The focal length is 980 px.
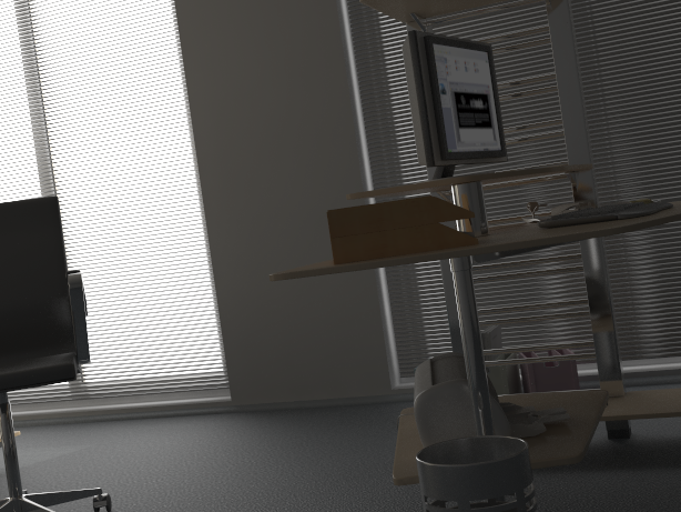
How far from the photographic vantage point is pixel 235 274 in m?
4.61

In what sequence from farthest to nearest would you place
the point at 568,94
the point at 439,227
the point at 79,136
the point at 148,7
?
the point at 79,136, the point at 148,7, the point at 568,94, the point at 439,227

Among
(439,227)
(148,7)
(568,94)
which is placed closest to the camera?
(439,227)

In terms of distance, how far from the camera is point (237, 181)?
4560 millimetres

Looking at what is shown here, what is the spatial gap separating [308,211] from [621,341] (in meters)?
1.45

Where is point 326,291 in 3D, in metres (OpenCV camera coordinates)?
(-0.06, 0.16, 4.45)

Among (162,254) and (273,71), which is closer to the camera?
(273,71)

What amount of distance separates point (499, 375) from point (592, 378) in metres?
0.47

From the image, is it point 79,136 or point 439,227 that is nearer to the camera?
point 439,227

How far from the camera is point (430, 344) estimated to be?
438cm

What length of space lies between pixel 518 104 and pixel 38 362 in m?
2.31

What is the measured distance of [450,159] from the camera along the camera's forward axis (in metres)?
2.74

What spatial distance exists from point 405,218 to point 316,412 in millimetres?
2421

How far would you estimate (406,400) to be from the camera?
14.2 ft

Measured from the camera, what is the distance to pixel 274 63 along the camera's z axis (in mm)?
4448

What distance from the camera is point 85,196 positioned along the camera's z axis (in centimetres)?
507

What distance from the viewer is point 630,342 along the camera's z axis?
13.4 feet

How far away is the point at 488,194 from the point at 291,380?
1.24m

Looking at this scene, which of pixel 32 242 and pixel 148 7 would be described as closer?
pixel 32 242

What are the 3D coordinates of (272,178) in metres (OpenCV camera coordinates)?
(-0.31, -0.36, 4.50)

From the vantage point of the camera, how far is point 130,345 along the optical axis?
5.05 metres

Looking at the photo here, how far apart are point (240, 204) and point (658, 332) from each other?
191 centimetres

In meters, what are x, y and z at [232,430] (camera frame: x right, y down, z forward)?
(-0.46, 0.75, 4.23)
